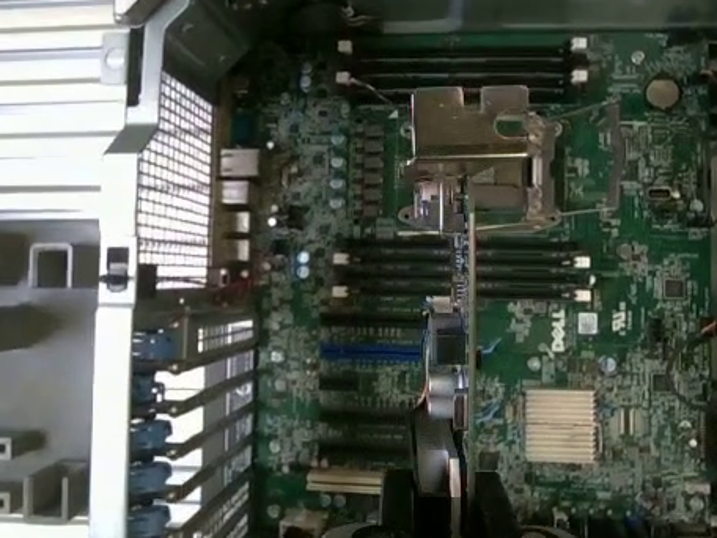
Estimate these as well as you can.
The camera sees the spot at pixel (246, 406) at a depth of 15.5 in.
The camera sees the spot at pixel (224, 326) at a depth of 13.9 in.
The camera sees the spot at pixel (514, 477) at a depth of 15.0 in.
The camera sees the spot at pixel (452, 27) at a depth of 15.2 in.
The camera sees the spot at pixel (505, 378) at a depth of 15.1 in.
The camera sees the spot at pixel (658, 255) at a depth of 14.5 in.
